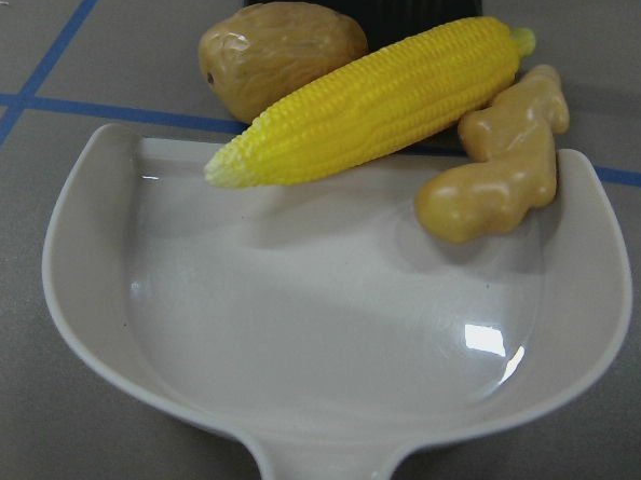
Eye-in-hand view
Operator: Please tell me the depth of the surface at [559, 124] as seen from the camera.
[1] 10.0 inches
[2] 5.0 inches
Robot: 1
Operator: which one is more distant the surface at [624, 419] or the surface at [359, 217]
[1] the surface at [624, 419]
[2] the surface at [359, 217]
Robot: 2
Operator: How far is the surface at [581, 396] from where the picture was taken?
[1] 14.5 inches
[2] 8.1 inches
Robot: 2
